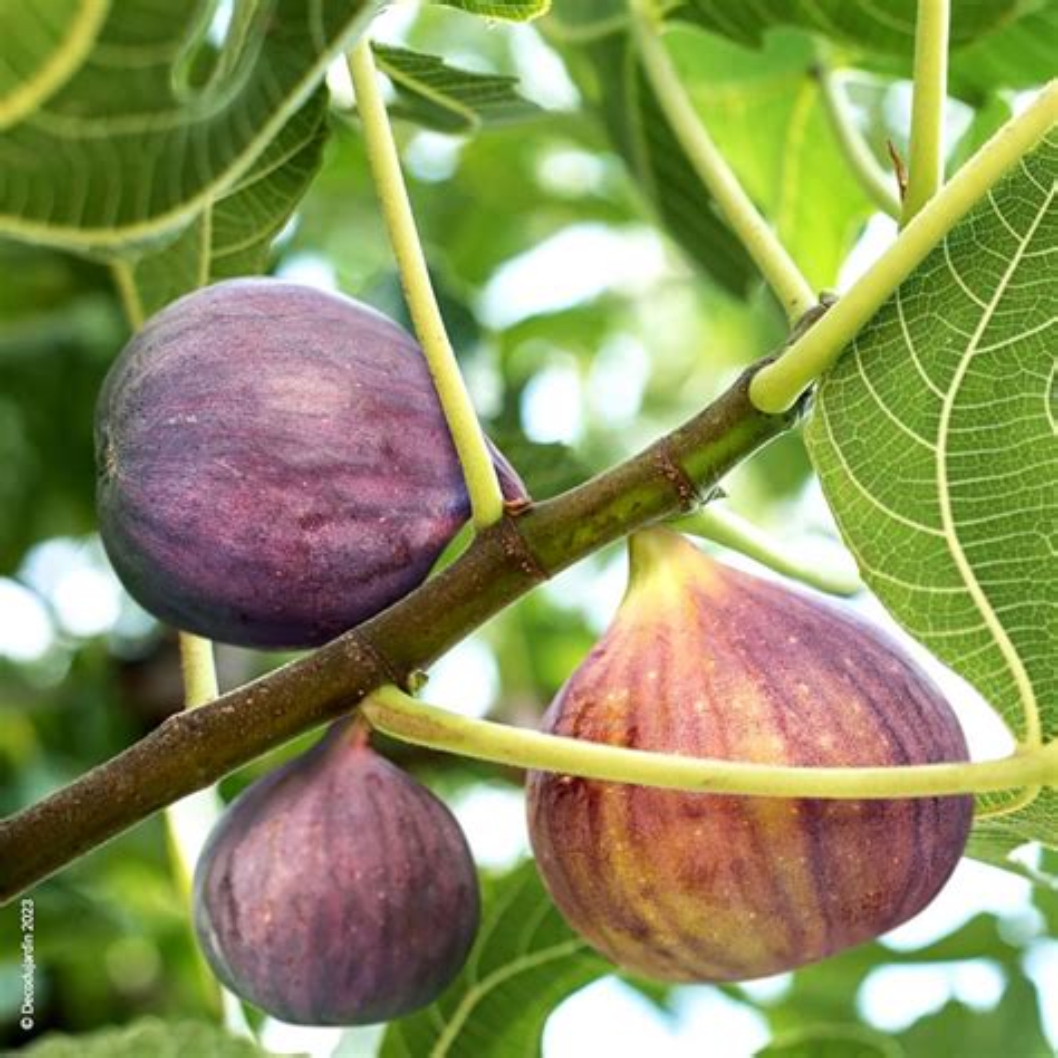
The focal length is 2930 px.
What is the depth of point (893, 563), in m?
0.330
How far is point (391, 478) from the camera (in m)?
0.340
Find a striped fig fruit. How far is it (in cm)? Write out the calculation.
Pixel: (757, 713)
Edges: (722, 565), (757, 976)
Apparent size = sqrt((757 - 722)^2 + (976 - 565)^2) = 412 px
True size ≈ 4.7 cm
Distance = focal length * true size / apparent size = 2930 * 4.7 / 412 = 33.4 cm
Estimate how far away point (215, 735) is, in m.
0.334
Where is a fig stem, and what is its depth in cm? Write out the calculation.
Pixel: (425, 293)
Edges: (353, 52), (487, 525)
Apparent size = sqrt((487 - 353)^2 + (525 - 52)^2) = 492 px
True size ≈ 5.7 cm
Distance = focal length * true size / apparent size = 2930 * 5.7 / 492 = 33.9 cm
